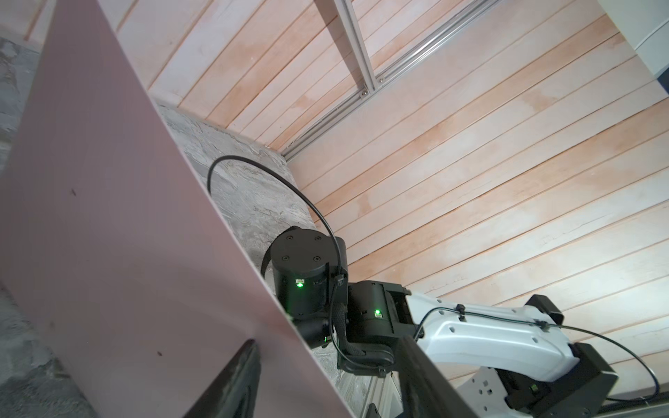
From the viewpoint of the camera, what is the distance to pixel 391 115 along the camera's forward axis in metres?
0.77

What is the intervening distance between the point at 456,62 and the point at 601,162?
1.455 ft

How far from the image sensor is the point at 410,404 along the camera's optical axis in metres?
0.08

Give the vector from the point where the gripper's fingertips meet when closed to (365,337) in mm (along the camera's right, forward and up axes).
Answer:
(38, 138, -62)

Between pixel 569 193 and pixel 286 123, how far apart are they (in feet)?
2.66

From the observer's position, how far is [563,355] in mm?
263

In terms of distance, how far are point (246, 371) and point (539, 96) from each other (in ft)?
2.91

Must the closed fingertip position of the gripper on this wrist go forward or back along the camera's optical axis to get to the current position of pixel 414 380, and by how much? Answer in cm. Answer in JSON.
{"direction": "back", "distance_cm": 2.0}

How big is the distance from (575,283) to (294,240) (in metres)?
0.80

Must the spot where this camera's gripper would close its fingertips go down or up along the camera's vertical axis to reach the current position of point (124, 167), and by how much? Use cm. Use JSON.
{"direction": "up", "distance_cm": 6.9}

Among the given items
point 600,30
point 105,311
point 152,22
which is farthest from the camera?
point 600,30

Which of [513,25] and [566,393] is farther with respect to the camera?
[513,25]

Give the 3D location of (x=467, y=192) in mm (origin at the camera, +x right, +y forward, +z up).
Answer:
(418, 700, 65)

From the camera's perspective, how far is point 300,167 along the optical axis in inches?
34.84

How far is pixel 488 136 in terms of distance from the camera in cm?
67.6

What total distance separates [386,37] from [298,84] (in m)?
0.26

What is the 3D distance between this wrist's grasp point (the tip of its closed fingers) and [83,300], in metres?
0.15

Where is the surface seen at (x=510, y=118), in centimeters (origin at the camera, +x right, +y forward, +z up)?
(51.4, 65.6, 25.4)

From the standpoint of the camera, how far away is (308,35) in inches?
20.44

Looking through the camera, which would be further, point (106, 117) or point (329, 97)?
point (329, 97)

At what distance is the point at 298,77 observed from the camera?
1.993 feet

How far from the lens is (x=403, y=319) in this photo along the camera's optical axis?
0.26 metres

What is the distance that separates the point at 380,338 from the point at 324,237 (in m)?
0.11

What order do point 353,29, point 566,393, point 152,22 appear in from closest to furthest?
point 566,393 < point 152,22 < point 353,29

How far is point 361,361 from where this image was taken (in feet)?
0.74

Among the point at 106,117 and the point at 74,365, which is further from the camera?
the point at 74,365

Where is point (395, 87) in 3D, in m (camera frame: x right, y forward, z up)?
(0.220, 0.760, 0.389)
